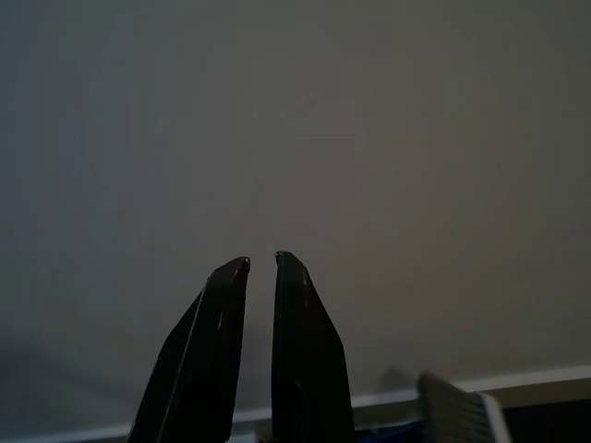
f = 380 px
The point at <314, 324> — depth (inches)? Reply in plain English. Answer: Seen from the camera, the point at <314, 324> lies at a depth of 3.0 inches.
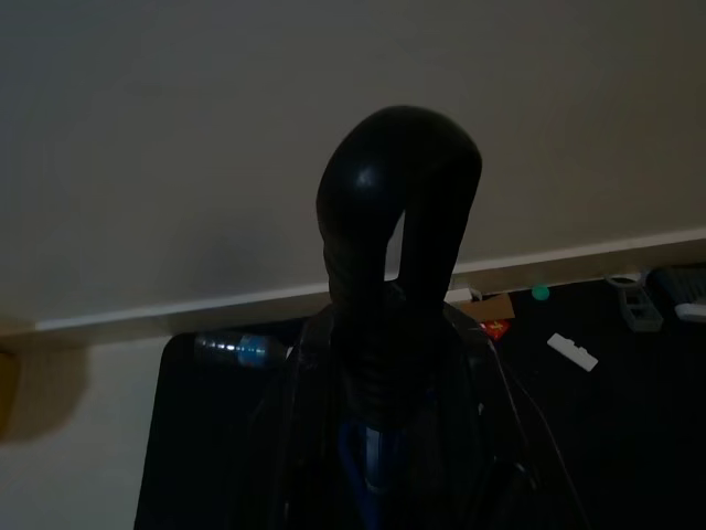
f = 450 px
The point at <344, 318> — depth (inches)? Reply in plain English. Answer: Seen from the camera, the point at <344, 318> lies at a depth of 3.2 inches.
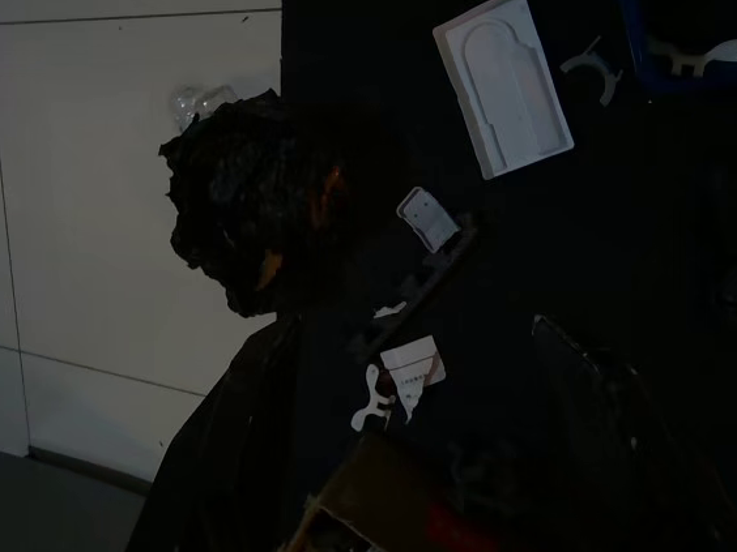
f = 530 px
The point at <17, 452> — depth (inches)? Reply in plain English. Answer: Seen from the camera, the point at <17, 452> lies at a depth of 39.3 inches.
